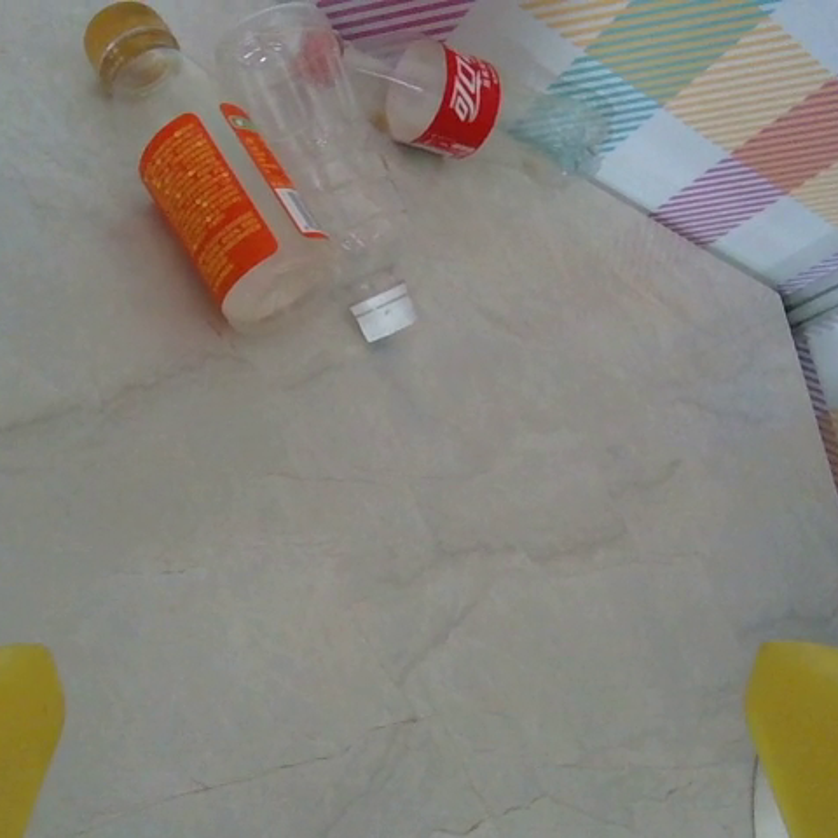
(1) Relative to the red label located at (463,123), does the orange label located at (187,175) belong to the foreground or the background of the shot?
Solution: the foreground
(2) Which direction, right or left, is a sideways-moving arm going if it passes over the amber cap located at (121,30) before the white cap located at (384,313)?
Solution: right
